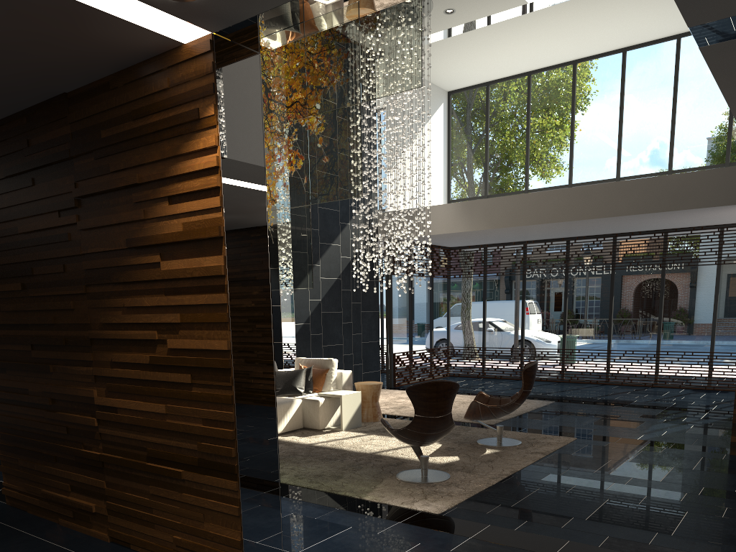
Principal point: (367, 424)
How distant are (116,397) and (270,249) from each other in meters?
1.58

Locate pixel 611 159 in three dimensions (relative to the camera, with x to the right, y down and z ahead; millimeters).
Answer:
(4428, -4836, 11280)

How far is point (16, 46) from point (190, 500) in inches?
96.4

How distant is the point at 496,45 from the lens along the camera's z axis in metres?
10.7

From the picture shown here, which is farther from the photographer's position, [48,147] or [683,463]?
[683,463]

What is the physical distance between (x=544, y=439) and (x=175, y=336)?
483 cm

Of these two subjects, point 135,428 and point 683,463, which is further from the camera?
point 683,463

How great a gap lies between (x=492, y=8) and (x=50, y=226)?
834 cm

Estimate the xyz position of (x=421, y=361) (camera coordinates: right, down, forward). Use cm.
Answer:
(113, -132, 1303)

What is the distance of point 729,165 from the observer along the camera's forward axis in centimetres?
1023

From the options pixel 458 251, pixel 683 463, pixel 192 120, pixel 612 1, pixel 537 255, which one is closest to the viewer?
pixel 192 120

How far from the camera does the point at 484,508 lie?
4719 millimetres

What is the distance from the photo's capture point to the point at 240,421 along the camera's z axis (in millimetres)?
3286

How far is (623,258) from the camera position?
37.5ft

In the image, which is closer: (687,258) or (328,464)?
(328,464)

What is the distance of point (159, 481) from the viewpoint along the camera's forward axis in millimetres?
3737

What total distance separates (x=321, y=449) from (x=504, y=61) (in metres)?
8.84

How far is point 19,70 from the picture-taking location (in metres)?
3.32

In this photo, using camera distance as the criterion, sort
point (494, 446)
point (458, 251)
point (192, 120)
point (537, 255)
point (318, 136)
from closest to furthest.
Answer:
point (192, 120) < point (318, 136) < point (494, 446) < point (537, 255) < point (458, 251)

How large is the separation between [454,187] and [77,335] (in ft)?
35.6

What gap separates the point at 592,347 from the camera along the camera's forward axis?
12007 millimetres

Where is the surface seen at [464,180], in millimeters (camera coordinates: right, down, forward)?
(2029, -5123, 13006)

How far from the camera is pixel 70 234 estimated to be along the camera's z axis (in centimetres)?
389
